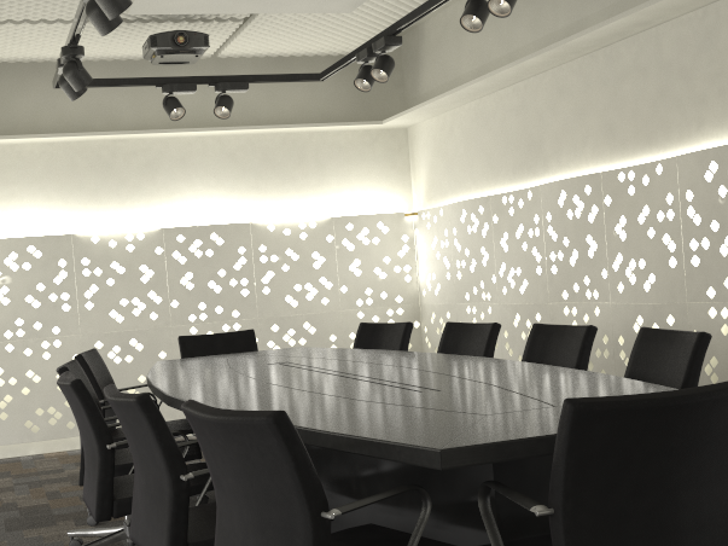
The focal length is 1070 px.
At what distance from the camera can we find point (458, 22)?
6912 millimetres

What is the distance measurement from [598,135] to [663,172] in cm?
64

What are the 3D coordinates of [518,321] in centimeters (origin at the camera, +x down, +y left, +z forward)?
(29, -89, 627)

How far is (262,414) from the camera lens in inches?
81.7

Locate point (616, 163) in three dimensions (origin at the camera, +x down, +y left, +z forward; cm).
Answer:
(-54, -124, 540)

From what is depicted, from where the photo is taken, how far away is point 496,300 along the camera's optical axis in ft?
21.5

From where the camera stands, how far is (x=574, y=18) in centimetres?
566

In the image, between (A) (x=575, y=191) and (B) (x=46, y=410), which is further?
(B) (x=46, y=410)

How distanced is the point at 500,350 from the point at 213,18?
8.49 ft

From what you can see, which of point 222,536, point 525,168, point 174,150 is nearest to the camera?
point 222,536

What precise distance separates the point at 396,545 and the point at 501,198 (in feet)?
13.8

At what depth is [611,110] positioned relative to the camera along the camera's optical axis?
17.7 feet

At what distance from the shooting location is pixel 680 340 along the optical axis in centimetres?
334

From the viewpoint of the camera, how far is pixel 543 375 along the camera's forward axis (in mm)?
3263

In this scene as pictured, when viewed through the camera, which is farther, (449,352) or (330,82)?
(330,82)

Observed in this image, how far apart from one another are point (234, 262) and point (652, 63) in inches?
125

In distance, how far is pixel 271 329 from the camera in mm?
7243

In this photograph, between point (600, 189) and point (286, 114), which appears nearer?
point (600, 189)

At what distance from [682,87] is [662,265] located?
2.61ft

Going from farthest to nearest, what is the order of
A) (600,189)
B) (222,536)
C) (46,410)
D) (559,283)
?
(46,410)
(559,283)
(600,189)
(222,536)

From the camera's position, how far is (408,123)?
757 cm

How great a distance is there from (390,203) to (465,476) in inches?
209

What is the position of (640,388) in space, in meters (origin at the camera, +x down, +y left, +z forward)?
(0.30, -0.70, 2.78)
